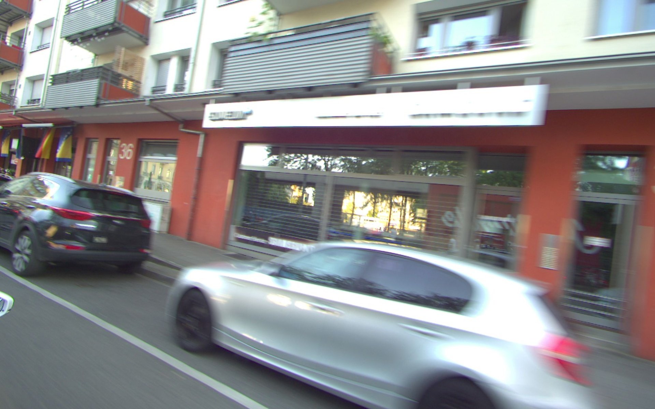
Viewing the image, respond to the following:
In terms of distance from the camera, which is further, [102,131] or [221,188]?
[102,131]

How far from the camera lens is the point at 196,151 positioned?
1076 centimetres

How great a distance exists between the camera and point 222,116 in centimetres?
839

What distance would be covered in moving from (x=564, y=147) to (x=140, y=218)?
25.1ft

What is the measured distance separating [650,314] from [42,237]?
9360 mm

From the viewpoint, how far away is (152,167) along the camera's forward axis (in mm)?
13245

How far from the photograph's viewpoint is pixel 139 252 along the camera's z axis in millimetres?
6100

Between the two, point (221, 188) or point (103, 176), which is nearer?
point (221, 188)

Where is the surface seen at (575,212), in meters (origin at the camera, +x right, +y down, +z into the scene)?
(4.46, -0.03, 6.09)

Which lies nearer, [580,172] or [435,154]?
[580,172]

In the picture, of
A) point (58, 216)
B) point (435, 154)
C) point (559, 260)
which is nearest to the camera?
point (58, 216)

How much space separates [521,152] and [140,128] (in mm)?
12369

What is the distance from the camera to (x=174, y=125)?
450 inches

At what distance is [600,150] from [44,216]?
9331mm

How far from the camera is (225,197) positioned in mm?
9901

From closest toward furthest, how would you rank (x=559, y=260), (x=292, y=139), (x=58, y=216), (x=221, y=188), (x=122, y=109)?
1. (x=58, y=216)
2. (x=559, y=260)
3. (x=292, y=139)
4. (x=221, y=188)
5. (x=122, y=109)

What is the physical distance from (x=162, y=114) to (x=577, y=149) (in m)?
10.7

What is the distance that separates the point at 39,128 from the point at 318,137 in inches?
562

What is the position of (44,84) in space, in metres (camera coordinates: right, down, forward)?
(-13.66, -5.96, 16.18)

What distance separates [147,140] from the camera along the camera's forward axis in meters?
12.4

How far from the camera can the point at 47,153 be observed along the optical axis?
15541 mm

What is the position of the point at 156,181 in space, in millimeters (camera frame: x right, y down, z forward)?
(-6931, -1257, 13493)

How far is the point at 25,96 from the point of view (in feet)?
58.7
